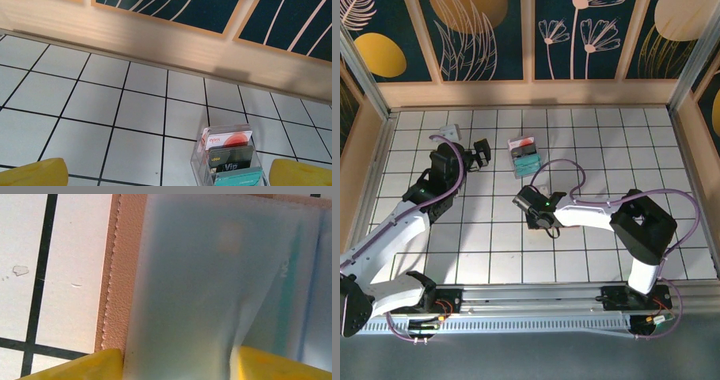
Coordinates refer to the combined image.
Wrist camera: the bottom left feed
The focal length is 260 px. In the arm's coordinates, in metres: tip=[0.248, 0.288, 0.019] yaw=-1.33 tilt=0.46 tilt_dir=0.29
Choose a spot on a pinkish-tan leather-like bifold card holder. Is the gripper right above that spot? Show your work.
Pinkish-tan leather-like bifold card holder: pixel (118, 276)
Spot straight below the gripper: (176, 362)
Error right in the picture ≈ -0.021 m
Error up in the picture ≈ 0.031 m
Picture right, in the arm's axes = (cos(yaw), sin(yaw)) = (cos(-1.33), sin(-1.33)) = (0.238, -0.971)
Picture up, in the arm's axes = (-sin(yaw), cos(yaw)) = (0.971, 0.238)
Move = error right × picture right + error up × picture up = -0.021 × (0.238, -0.971) + 0.031 × (0.971, 0.238) = (0.025, 0.028) m
Target = tip + move = (0.248, 0.288) + (0.025, 0.028) = (0.273, 0.316) m
Length of the move = √(0.025² + 0.028²) = 0.038 m
Lined up (within 0.02 m)? 0.038 ≥ 0.02, so no
